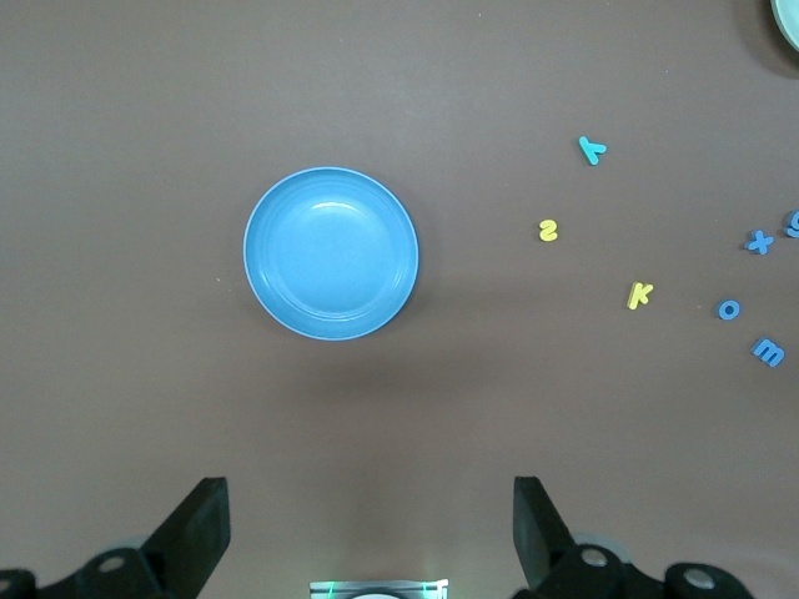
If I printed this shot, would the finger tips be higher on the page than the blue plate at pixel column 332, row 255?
no
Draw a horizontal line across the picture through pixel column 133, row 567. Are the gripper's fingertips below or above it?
above
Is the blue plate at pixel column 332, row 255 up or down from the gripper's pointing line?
up
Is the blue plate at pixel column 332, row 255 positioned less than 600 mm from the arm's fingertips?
yes
